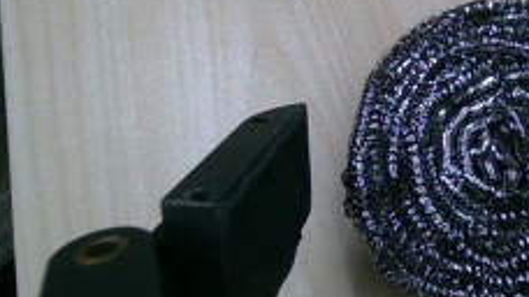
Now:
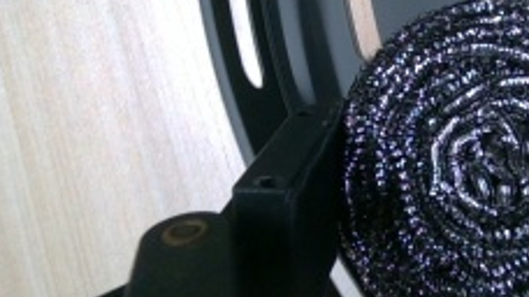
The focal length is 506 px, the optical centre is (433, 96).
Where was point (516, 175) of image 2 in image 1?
moved
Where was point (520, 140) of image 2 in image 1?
moved
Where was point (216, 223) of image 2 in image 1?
on the gripper
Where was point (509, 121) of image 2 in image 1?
moved
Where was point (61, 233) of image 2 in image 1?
out of view
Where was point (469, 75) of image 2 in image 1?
moved
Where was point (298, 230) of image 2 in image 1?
on the gripper
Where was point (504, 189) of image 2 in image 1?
moved
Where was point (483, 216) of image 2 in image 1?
moved
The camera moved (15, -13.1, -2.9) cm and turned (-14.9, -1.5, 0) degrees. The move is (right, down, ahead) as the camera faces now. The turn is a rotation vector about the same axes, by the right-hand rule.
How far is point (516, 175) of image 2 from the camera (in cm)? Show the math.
Match in image 1: it moved, so can't triangulate
Depth by eye ≈ 7.2 cm
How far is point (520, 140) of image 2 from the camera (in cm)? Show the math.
Match in image 1: it moved, so can't triangulate
Depth by eye ≈ 7.2 cm
